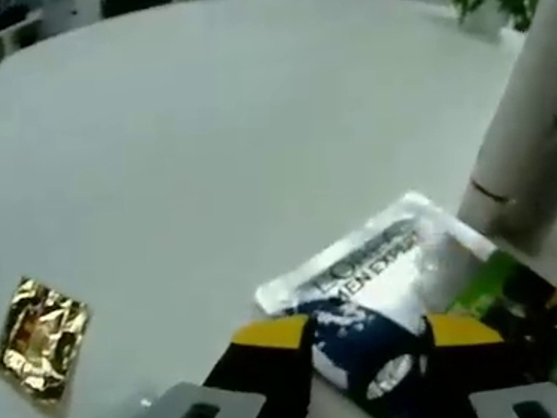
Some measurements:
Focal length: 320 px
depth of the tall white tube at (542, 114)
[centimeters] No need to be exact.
About 10 cm.
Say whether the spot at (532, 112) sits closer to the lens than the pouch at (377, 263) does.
Yes.
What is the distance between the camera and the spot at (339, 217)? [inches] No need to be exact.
About 7 in.
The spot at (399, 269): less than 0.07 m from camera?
No.
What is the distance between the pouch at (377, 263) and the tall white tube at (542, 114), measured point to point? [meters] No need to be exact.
About 0.11 m.
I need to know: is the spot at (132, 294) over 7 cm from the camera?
Yes.
